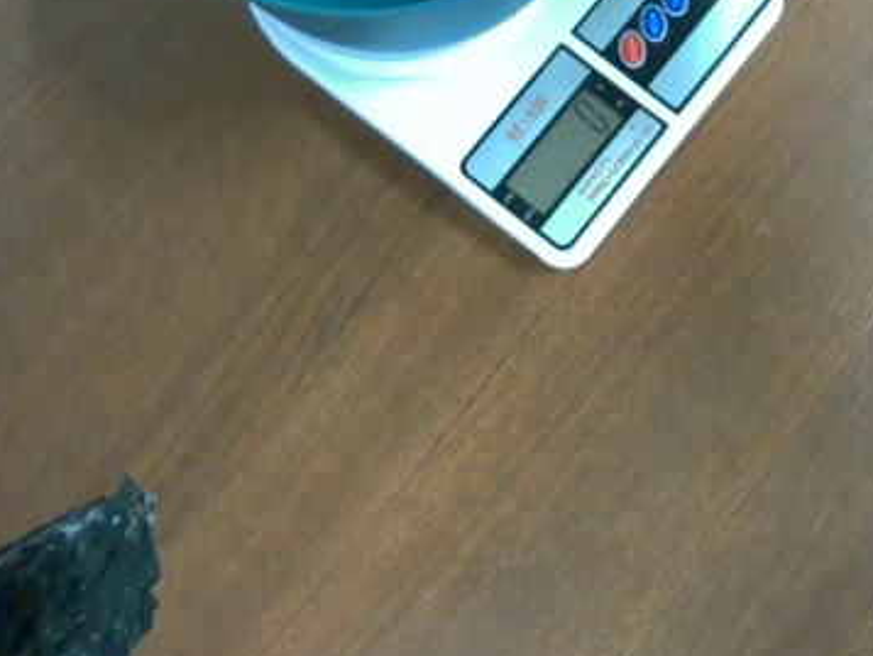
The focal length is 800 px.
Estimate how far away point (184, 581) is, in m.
0.313
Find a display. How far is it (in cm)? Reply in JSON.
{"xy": [588, 123], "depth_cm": 32.2}
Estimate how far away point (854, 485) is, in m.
0.302
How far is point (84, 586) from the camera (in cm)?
8.0
